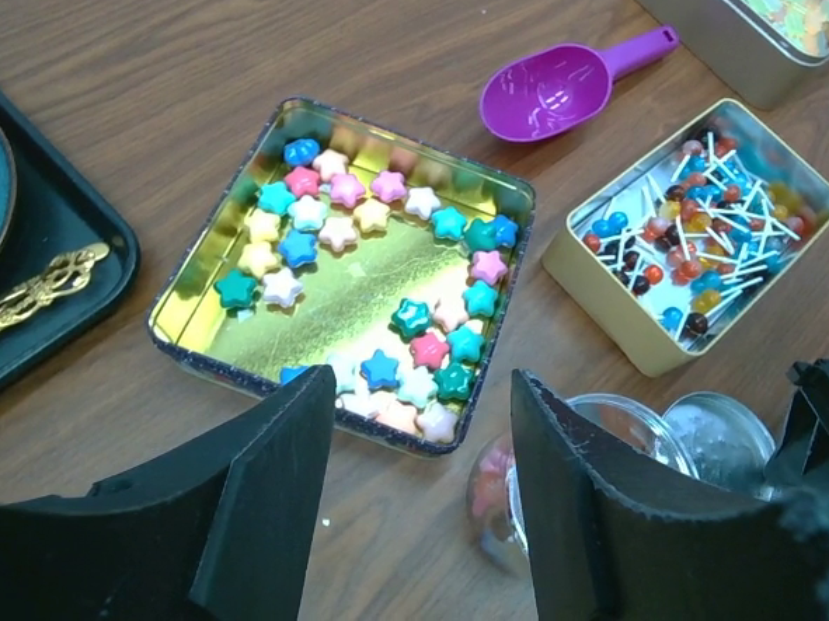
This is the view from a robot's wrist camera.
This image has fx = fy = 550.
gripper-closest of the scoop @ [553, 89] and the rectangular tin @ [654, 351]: The rectangular tin
